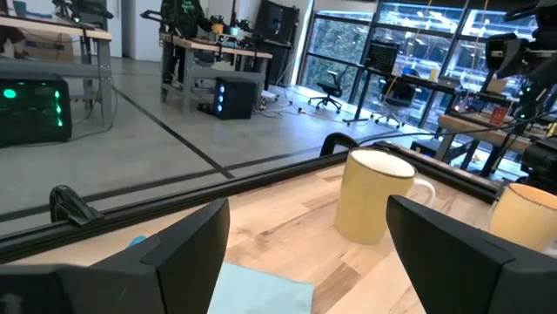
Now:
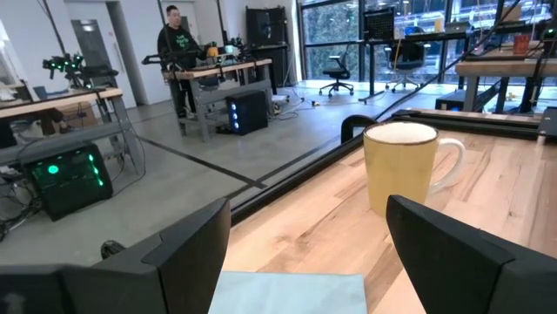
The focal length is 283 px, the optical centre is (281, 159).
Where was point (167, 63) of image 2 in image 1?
[167, 24]
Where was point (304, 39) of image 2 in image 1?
[308, 46]
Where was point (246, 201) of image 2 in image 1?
[213, 185]
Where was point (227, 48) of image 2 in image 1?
[232, 30]
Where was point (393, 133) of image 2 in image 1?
[376, 160]
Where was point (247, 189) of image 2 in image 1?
[212, 174]
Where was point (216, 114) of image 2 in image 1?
[202, 91]
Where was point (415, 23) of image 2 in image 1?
[413, 66]
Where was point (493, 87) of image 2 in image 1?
[463, 146]
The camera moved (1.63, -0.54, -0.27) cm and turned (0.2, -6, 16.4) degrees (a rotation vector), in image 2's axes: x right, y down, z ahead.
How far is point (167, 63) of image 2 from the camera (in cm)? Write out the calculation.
In image 1: (167, 24)
Lens distortion: small
With the camera's turn undone = (167, 24) rotated by (-0.2, 6, -16.4) degrees = (169, 63)
Disparity in x = 169 - 167 = 2 px, too small to triangulate
Depth by eye ~ 336.2 cm
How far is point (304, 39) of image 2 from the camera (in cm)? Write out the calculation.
In image 1: (308, 46)
Lens distortion: small
With the camera's turn undone = (308, 46) rotated by (-0.2, 6, -16.4) degrees = (304, 39)
Disparity in x = 304 - 304 = 0 px, too small to triangulate
Depth by eye ~ 547.0 cm
